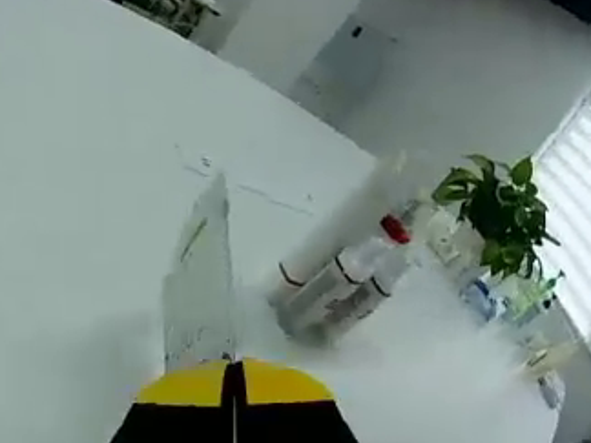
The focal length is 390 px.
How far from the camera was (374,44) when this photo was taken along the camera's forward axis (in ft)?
10.423

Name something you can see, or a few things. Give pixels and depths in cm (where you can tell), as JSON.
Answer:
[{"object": "sachet", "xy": [197, 281]}, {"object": "plant", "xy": [498, 214], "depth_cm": 92.0}]

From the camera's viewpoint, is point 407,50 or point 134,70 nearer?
point 134,70

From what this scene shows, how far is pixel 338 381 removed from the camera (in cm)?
33.5

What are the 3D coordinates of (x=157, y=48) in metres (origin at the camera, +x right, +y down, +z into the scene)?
(-0.257, -0.333, 0.651)

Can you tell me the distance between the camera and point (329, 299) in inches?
12.53

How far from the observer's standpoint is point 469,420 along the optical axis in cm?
46.8

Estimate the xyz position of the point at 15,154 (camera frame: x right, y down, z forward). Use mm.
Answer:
(-217, -49, 239)

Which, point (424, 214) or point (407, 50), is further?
point (407, 50)

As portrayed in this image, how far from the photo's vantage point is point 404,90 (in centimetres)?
292.6

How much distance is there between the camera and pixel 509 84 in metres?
2.328

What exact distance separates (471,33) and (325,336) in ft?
10.039

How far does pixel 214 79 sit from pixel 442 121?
2341 mm

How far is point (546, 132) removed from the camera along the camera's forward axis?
2.103 m

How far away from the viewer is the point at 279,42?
271.9cm

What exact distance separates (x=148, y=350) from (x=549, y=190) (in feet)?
8.308

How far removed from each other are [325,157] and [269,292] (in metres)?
0.570

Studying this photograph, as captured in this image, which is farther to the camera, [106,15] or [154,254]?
[106,15]
